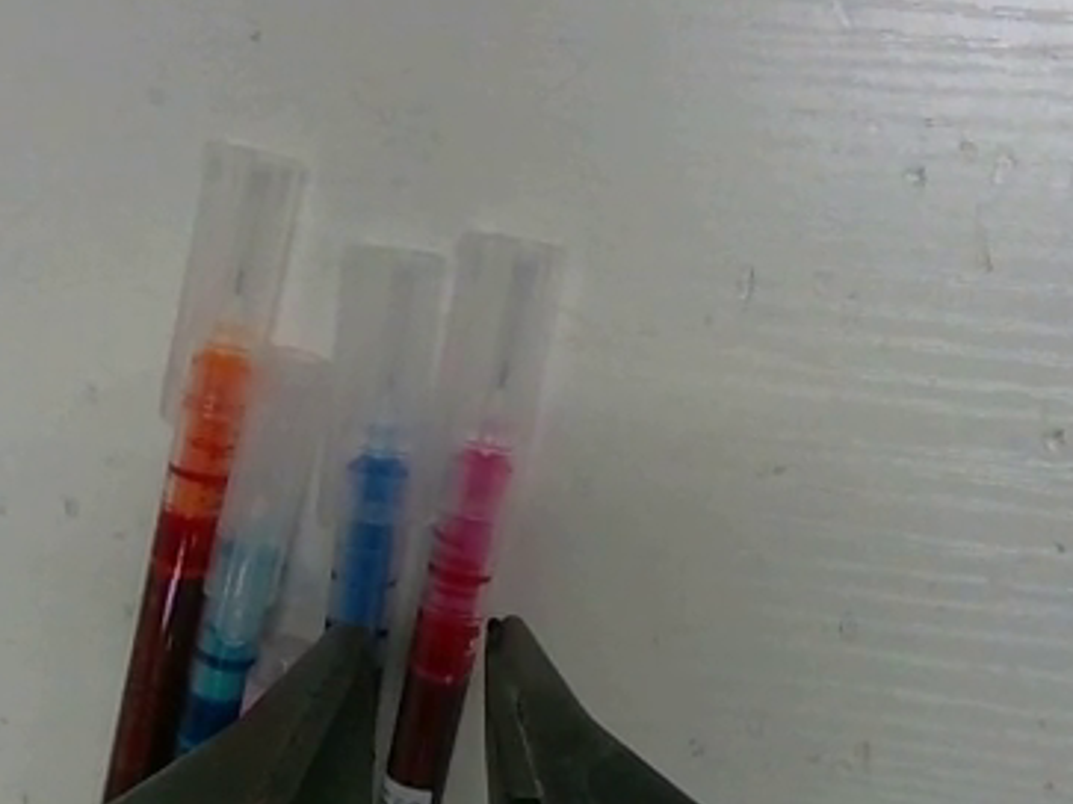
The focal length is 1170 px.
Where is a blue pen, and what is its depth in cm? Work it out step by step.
Location: (388, 285)
Edge pixels: (332, 438), (420, 447)
Apparent span = √((420 − 332)² + (447 − 438)²) = 88 px
True span ≈ 1.4 cm
Depth = focal length × true span / apparent span = 1170 × 1.4 / 88 = 18.6 cm
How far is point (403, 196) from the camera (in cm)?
17.1
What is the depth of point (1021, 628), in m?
0.16
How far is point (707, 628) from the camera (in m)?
0.17
